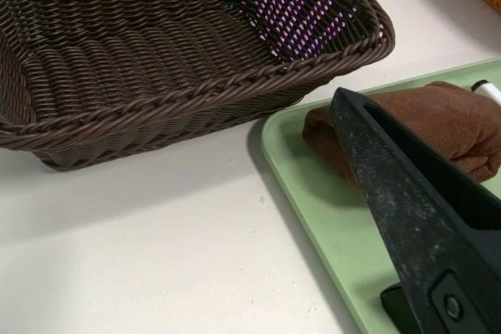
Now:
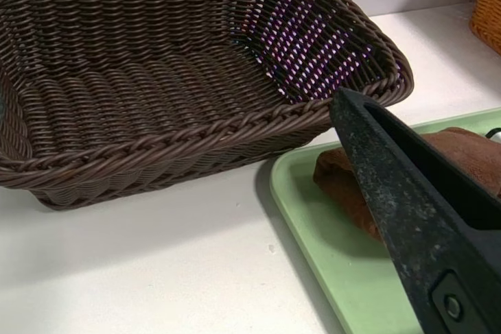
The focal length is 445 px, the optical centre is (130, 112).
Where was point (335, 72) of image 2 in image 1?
[324, 33]
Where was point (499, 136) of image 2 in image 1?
[484, 87]
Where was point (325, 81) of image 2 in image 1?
[314, 42]
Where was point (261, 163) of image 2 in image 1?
[253, 123]
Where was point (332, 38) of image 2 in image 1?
[321, 0]
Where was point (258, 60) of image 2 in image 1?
[252, 24]
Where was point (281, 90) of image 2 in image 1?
[274, 52]
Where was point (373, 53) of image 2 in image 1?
[358, 14]
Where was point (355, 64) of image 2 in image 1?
[342, 25]
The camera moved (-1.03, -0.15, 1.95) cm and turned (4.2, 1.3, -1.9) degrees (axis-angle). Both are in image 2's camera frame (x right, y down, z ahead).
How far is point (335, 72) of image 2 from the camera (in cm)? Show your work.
Same point in image 1: (324, 33)
Lens distortion: small
Corrected for the turn = (324, 33) rotated by (-4.2, -1.3, 1.9) degrees = (312, 73)
Disparity in x = 312 - 335 = -23 px
Pixels from centre = 312 - 130 = 182 px
Depth = (focal length × move right - pixels from centre × move ahead) / disparity = (445 × (-1.03) - 182 × 1.95) / (-23) = (-458.35 - 354.9) / (-23) = -813.25 / (-23) = 35.4 cm
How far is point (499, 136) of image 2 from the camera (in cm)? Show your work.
Same point in image 1: (484, 87)
Lens distortion: too large to triangulate
Depth ≈ 37.1 cm
